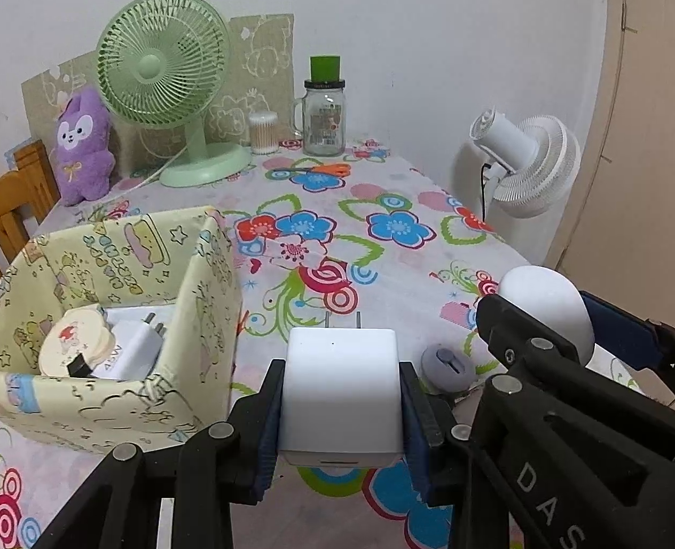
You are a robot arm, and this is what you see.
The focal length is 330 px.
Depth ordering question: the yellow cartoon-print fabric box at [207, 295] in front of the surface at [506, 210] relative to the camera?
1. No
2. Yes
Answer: 2
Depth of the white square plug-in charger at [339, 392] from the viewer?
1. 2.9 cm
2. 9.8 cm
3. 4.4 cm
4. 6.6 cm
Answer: 2
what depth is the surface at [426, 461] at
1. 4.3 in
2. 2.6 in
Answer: 2
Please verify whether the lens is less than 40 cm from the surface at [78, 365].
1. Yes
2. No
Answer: 1
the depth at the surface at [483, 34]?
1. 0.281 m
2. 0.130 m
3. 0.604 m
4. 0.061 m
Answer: 3
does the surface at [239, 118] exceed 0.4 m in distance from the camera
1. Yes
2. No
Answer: 1
